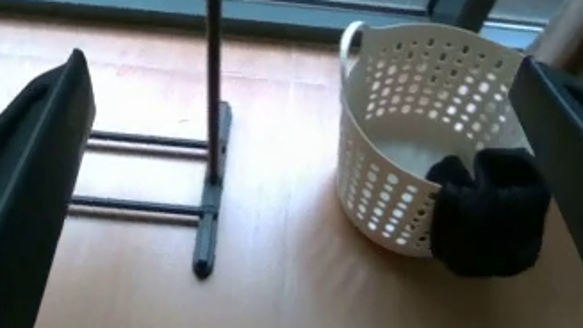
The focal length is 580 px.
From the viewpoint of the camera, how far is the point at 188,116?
1351 millimetres

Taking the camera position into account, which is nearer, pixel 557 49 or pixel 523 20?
pixel 557 49

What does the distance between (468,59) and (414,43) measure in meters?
0.123

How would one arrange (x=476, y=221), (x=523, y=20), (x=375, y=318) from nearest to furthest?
(x=476, y=221) < (x=375, y=318) < (x=523, y=20)

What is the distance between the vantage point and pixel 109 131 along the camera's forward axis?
1302 mm

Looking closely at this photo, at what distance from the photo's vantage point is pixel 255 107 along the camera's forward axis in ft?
4.563

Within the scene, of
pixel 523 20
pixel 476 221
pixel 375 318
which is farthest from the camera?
pixel 523 20

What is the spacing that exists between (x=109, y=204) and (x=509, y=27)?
1114 mm

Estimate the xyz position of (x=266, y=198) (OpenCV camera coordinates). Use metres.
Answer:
(-0.055, 0.073, 1.275)

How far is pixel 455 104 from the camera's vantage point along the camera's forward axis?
1.301 meters

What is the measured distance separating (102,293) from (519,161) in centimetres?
80.1

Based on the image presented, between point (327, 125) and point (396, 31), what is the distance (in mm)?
343

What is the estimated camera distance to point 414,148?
4.484 feet

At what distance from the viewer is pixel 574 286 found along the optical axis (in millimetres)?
1284

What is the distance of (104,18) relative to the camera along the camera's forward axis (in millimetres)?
1451

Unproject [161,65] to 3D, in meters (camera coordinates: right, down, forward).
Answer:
(-0.324, -0.248, 1.413)

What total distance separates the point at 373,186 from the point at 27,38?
94.9cm

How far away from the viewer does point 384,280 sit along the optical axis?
1221mm

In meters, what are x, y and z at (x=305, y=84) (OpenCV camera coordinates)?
(0.036, -0.201, 1.446)

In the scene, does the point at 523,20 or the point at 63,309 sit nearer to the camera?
the point at 63,309

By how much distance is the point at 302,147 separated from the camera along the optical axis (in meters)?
1.353

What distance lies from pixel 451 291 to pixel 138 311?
24.90 inches
